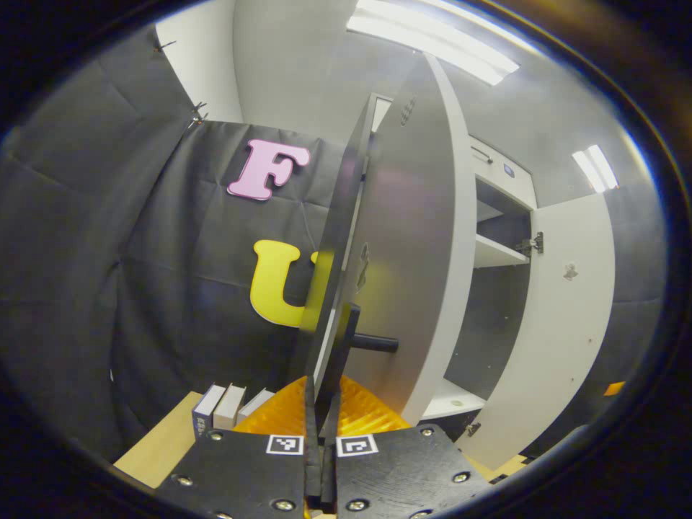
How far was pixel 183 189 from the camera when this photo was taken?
0.165 metres

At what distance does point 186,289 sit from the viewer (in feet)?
0.510

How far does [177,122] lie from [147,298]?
207 millimetres

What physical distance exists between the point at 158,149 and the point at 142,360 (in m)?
0.234

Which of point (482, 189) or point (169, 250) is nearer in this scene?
point (482, 189)

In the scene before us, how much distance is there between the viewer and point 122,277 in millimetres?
136

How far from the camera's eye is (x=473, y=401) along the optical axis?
103 millimetres

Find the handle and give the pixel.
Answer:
(344, 346)

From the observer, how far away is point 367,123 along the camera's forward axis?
9.0 centimetres

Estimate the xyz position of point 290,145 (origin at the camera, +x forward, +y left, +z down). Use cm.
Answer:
(19.4, 5.1, -12.7)

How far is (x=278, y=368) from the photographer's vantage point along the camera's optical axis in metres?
0.165

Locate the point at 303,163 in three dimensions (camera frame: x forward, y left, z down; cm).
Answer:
(19.4, 3.7, -10.1)

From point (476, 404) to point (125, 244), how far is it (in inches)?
12.17

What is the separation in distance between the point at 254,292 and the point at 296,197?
9.7cm

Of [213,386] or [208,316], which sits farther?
[208,316]

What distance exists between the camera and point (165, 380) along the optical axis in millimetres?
136

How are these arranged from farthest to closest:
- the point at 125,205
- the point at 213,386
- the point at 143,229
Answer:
the point at 143,229
the point at 125,205
the point at 213,386

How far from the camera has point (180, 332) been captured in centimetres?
14.8
